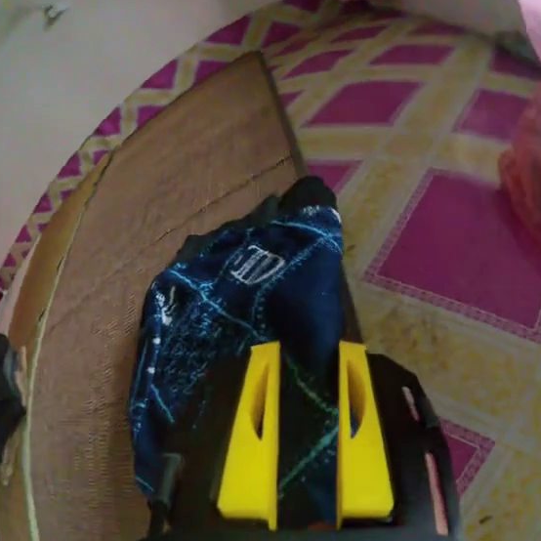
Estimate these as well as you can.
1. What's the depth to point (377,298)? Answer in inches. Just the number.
9
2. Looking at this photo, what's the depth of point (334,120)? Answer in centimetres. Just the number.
43
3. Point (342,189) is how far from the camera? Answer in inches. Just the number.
13
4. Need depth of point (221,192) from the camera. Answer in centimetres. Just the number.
48
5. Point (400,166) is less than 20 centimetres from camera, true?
no
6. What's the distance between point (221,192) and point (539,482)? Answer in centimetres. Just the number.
54
